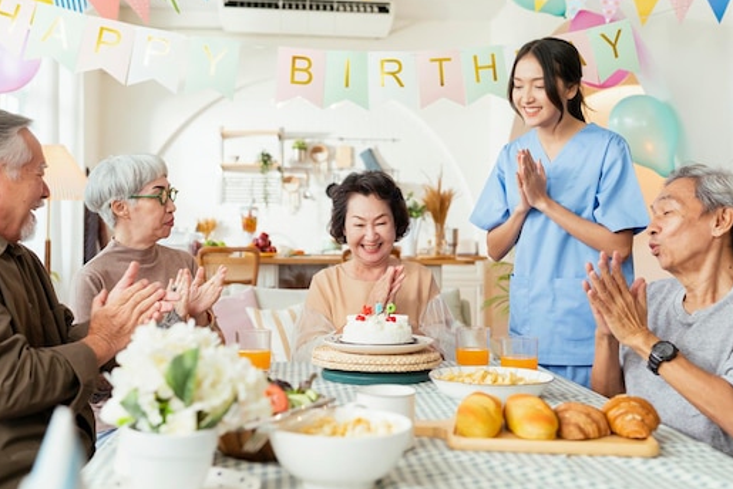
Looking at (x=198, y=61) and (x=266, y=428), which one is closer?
(x=266, y=428)

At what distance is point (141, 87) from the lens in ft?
24.0

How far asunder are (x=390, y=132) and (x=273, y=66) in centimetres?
121

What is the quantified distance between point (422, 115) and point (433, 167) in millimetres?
476

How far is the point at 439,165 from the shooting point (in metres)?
7.48

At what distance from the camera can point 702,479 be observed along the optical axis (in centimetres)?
110

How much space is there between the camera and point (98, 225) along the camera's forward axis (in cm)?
648

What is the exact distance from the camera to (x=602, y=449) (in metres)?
1.21

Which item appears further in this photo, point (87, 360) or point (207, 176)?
point (207, 176)

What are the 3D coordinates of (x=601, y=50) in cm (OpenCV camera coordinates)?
(99, -82, 343)

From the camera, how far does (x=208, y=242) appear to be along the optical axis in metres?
6.23

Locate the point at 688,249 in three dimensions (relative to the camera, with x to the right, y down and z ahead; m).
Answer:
(0.66, 0.01, 1.69)

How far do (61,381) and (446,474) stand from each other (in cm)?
68

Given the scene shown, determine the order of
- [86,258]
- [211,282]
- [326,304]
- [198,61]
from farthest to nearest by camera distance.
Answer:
[86,258], [198,61], [326,304], [211,282]

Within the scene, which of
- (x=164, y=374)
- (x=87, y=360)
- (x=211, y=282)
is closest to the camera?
(x=164, y=374)

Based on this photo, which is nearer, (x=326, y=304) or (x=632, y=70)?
(x=326, y=304)

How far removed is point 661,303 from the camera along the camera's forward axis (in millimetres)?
1806

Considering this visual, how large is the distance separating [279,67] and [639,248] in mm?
4625

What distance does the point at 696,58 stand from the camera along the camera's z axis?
358cm

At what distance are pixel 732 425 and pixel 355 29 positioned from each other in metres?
5.92

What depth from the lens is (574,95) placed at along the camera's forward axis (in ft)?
7.60

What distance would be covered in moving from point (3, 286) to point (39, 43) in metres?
1.99

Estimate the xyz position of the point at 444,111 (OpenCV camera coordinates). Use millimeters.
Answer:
(706, -1200, 7379)
